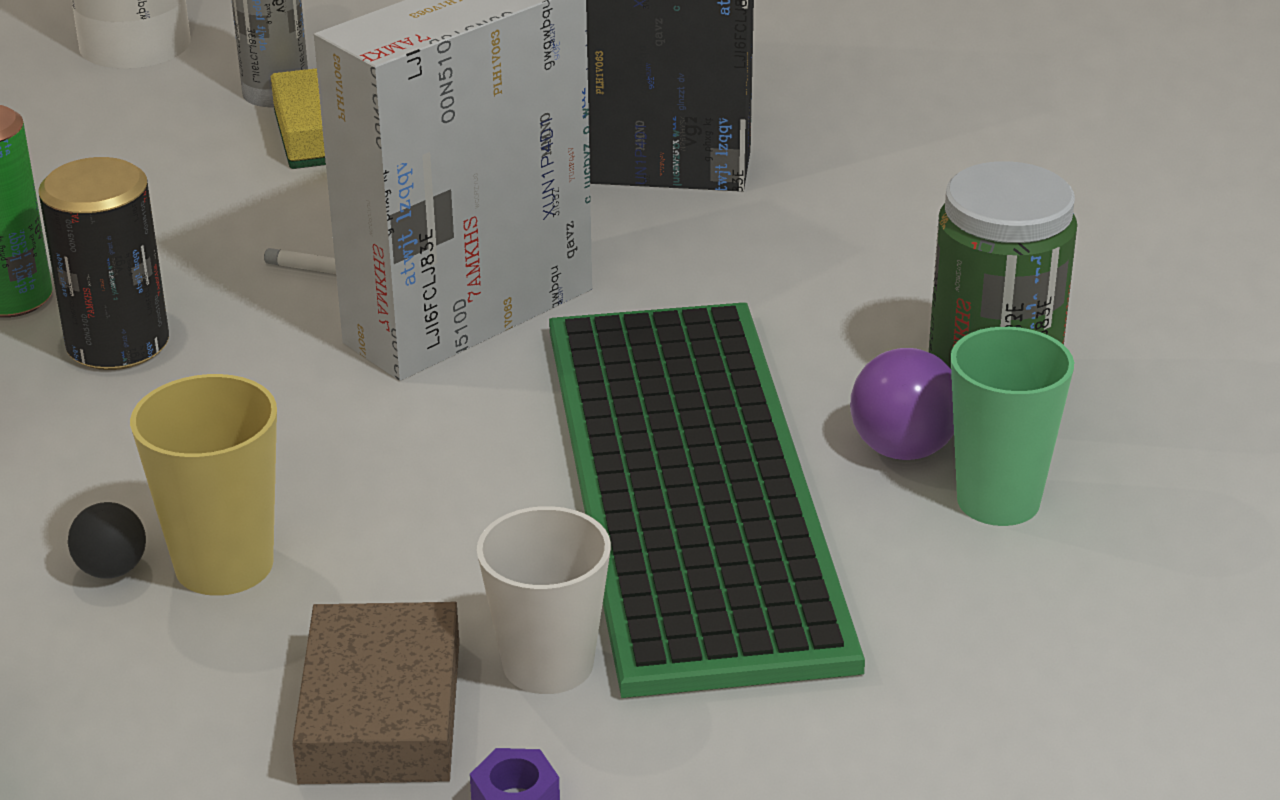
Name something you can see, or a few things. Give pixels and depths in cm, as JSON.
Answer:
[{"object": "ball", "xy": [106, 540], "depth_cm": 129.5}, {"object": "box", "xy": [455, 171], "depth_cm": 143.8}]

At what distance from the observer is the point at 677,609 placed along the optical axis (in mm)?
1269

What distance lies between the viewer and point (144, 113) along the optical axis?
1.786 metres

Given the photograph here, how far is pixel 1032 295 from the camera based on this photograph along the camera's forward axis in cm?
137.8

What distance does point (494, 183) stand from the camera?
1.466m

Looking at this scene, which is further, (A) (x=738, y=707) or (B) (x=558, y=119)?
(B) (x=558, y=119)

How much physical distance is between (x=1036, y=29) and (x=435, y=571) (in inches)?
32.22

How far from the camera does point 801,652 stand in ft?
4.082

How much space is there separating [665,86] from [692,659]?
1.759ft

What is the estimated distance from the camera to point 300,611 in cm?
129.7

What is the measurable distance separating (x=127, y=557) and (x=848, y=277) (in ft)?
1.757

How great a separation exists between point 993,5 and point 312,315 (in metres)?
0.690

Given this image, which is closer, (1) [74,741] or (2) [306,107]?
(1) [74,741]

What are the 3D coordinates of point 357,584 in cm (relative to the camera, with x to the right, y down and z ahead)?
(-15.8, 10.3, 131.6)

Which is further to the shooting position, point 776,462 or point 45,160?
point 45,160

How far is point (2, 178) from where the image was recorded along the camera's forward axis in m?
1.490

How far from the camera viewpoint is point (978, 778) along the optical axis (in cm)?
118.5

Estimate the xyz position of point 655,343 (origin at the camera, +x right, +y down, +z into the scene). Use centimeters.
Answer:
(1.0, -3.6, 148.9)
